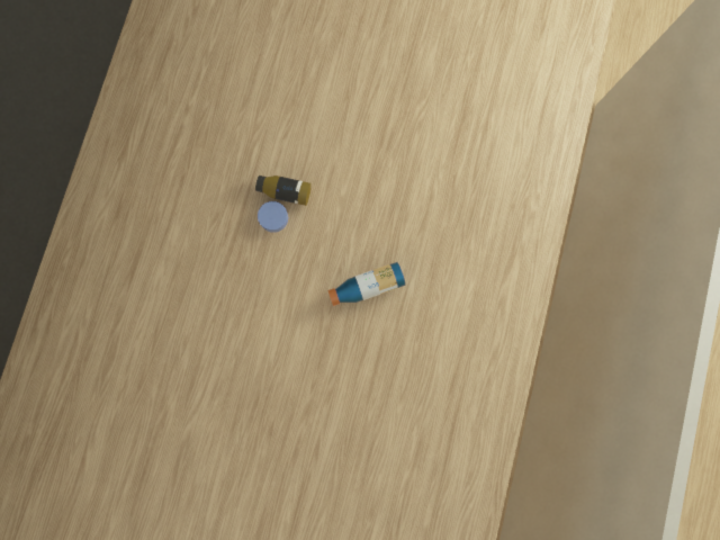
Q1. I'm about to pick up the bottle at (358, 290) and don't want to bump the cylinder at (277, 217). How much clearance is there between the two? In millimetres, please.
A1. 143

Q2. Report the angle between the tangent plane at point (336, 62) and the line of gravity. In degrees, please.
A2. 90

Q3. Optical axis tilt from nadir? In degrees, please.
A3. 8

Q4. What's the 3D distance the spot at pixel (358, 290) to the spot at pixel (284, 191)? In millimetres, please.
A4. 223

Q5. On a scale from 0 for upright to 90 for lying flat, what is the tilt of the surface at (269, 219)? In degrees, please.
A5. 90

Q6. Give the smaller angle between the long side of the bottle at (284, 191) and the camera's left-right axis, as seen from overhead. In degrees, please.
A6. 13

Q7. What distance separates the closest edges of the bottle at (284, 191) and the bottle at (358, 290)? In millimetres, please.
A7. 155

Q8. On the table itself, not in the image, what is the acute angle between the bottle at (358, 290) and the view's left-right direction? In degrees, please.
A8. 19

